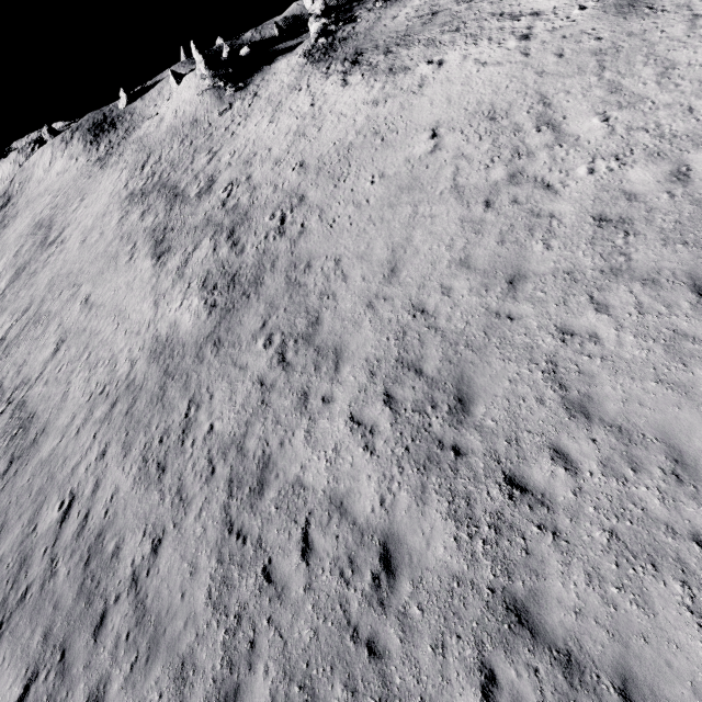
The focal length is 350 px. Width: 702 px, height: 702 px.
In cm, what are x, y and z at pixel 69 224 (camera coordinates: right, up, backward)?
(-3026, 1363, -3775)

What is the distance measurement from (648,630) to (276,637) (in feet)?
21.2

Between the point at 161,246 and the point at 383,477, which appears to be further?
the point at 161,246

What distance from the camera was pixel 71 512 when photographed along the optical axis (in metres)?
11.8

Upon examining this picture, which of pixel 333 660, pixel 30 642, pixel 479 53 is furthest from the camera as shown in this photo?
pixel 479 53

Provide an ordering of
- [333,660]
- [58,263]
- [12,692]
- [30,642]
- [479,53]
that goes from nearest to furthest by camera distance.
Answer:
1. [333,660]
2. [12,692]
3. [30,642]
4. [479,53]
5. [58,263]

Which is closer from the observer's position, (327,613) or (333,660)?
(333,660)

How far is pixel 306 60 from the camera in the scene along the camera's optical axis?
34406 mm

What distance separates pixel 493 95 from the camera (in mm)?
16312

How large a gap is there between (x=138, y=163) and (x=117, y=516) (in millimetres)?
41301

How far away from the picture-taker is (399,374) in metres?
10.0

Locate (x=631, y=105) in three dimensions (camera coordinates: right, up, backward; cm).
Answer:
(968, 847, -1212)

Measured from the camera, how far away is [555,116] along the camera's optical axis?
13633mm

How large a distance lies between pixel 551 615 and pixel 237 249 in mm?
18249

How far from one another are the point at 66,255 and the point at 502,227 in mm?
36656

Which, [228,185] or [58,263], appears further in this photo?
[58,263]

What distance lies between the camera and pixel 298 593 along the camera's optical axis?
24.6 feet

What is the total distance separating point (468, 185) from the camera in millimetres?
13633

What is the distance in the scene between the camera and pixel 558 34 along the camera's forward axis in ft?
54.2

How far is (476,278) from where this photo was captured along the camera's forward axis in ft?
36.1

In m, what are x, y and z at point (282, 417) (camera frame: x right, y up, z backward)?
(-2.10, -2.03, -10.76)

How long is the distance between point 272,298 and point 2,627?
1284 cm

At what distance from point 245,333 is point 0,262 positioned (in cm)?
4899
